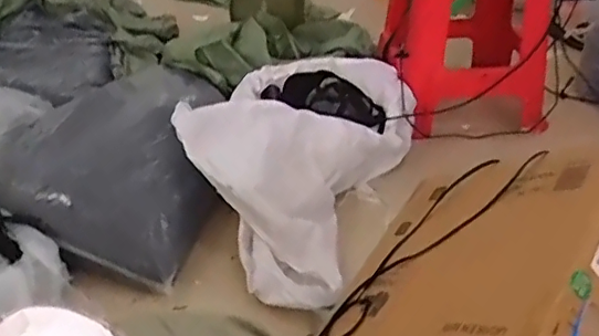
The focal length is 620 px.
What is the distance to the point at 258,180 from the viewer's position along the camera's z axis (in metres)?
1.22

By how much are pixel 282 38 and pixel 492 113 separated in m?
0.64

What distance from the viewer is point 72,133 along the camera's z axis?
134.1 centimetres

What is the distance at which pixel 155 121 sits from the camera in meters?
1.40

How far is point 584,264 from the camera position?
62.7cm

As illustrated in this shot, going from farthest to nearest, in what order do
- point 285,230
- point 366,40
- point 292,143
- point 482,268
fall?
point 366,40 > point 292,143 > point 285,230 > point 482,268

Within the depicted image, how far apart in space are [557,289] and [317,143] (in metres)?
0.75

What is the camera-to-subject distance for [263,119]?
4.315 ft

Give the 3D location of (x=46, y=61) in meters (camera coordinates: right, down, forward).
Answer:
(-0.672, -0.284, 1.649)

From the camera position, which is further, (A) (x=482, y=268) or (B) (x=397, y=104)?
(B) (x=397, y=104)

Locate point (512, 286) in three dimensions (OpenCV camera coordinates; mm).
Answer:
(221, 124, 645)

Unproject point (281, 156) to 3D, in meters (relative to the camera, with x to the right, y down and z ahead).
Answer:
(-0.037, -0.024, 1.259)

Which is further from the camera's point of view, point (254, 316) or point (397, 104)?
point (397, 104)

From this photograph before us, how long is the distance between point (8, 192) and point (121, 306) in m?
0.38

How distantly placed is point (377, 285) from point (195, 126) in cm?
56.3

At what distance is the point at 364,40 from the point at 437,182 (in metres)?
0.96

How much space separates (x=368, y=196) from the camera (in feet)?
4.65

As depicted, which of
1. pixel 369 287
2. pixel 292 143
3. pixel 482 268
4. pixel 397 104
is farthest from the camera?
pixel 397 104

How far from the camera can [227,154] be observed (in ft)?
4.05

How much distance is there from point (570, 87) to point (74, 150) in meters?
1.32

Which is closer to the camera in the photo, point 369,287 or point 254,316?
point 369,287

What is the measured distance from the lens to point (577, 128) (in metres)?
1.56

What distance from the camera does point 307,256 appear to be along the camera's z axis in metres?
1.11
